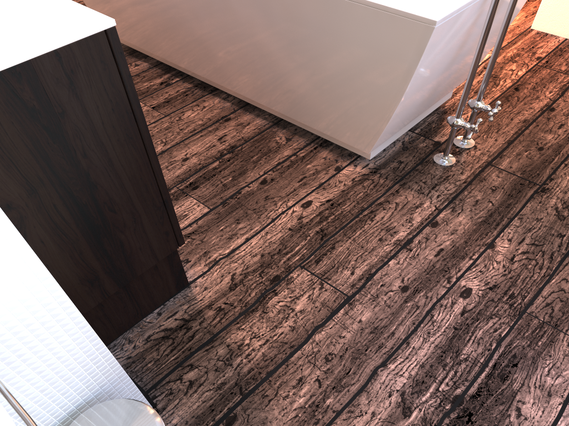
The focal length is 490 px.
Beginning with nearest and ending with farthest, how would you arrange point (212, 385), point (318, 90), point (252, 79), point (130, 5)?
point (212, 385), point (318, 90), point (252, 79), point (130, 5)

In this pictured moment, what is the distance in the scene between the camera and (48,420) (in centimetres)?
100

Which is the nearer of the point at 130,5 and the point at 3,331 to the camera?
the point at 3,331

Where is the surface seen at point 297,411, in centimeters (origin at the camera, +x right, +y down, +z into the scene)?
(3, 48, 131)

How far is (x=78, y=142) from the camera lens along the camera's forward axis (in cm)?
97

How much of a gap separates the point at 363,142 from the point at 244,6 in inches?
25.9

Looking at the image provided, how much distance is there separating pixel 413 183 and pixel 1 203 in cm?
142

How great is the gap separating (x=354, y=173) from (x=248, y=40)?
2.15 feet

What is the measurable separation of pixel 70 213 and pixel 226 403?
65cm

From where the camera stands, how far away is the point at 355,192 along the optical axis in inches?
73.4

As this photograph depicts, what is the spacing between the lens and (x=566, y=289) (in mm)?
1539

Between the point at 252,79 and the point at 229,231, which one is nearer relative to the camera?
the point at 229,231

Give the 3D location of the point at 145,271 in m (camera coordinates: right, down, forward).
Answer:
(-0.39, 0.11, 1.38)

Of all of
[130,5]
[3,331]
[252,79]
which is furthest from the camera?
[130,5]

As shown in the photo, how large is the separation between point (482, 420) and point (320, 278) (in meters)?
0.61

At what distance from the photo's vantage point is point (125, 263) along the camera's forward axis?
1.27 m

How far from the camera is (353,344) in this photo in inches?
56.4

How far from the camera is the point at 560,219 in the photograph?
1.74 m

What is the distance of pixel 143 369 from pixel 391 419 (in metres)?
0.70

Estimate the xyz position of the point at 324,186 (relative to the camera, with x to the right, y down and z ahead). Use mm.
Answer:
(153, -177, 1892)

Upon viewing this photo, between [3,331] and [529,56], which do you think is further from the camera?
[529,56]

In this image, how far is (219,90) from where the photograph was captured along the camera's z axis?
240cm

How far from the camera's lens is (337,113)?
1829 millimetres
